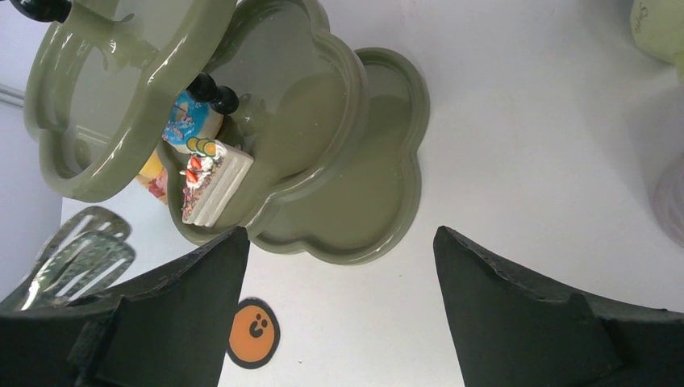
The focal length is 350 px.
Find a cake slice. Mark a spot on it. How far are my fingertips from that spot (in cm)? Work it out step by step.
Where the fingertips would meet: at (341, 233), depth: about 14.9 cm
Cake slice: at (219, 164), depth: about 27.5 cm
Ahead = object depth - fingertip depth = 27.5 - 14.9 = 12.6 cm
Right of the fingertips: about -9.7 cm
Down from the fingertips: about -4.0 cm
Distance = sqrt(ahead^2 + right^2 + down^2) = sqrt(12.6^2 + (-9.7)^2 + (-4.0)^2) = 16.4 cm
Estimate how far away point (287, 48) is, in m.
0.292
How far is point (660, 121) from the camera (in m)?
0.266
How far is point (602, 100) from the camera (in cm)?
28.8
